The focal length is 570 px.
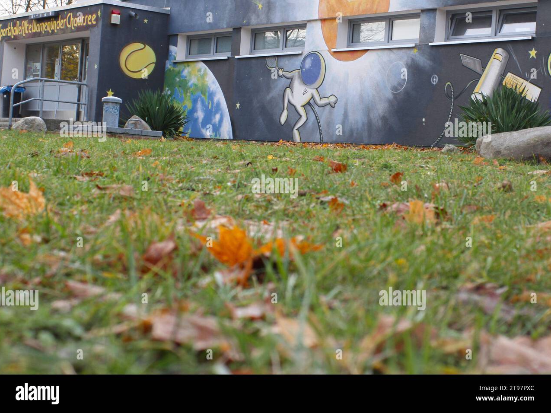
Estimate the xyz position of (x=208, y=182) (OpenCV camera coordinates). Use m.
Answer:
(-0.42, -0.15, 3.53)

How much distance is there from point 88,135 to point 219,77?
563 cm

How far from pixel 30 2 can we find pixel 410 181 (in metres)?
26.8

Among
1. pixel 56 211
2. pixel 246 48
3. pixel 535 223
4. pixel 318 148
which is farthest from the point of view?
pixel 246 48

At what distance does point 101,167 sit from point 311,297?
9.19 ft

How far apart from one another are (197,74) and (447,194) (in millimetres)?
13697

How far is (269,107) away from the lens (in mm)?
14523

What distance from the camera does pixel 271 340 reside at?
3.47ft

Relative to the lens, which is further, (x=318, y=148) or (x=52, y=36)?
(x=52, y=36)

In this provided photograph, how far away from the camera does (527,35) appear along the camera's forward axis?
10.8m

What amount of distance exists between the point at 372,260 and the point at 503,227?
0.95 m

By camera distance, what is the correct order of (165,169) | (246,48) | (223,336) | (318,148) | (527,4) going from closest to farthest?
(223,336) → (165,169) → (318,148) → (527,4) → (246,48)

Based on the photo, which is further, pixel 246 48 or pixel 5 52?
pixel 5 52

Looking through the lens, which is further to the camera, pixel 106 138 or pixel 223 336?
pixel 106 138

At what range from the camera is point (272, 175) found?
374 cm

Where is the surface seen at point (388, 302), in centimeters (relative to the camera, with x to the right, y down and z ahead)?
(28, 24, 141)

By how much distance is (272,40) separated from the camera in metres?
14.8

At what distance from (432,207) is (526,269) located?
3.16ft

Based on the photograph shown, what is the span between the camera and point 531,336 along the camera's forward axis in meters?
1.33

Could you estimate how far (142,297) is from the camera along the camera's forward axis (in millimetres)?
1339

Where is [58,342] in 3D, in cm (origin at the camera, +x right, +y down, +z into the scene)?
(-43, 27, 113)

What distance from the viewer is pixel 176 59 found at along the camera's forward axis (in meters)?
16.7

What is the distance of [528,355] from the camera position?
117 cm
